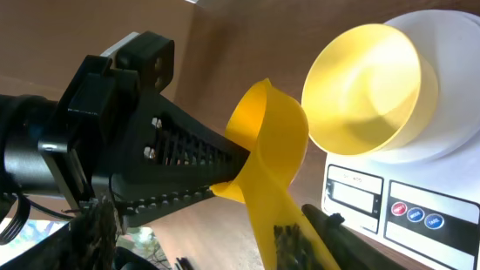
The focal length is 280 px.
[request] Does the end effector have to travel left to line up with the blue button seen at (434, 221)?
[reply] Nope
[request] Operator question: is the red button seen at (399, 205) to the gripper's left in this view?
[reply] Nope
[request] right shift needed to reach the bowl seen at (372, 90)?
[reply] Yep
[request] What vertical offset, in the gripper frame, lies between the blue button seen at (434, 221) and the gripper's approach axis (centimeters)? Answer in a sentence.
[reply] In the end effector frame, the vertical misalignment between the approach axis and the blue button seen at (434, 221) is 10.5 cm down.
